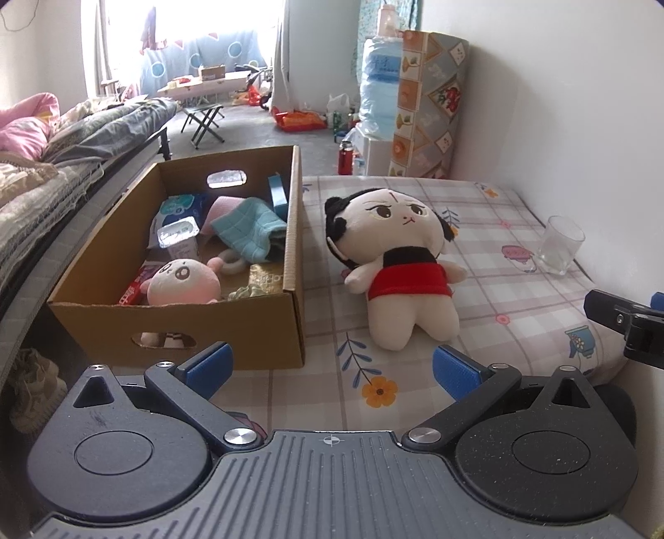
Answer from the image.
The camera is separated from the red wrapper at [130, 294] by 35.6 cm.
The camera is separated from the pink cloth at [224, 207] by 48.6 cm.
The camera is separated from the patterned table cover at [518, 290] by 39.3 cm.
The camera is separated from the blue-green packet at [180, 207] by 45.9 cm.
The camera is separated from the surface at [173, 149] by 198.2 cm.
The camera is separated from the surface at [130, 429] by 5.4 cm.
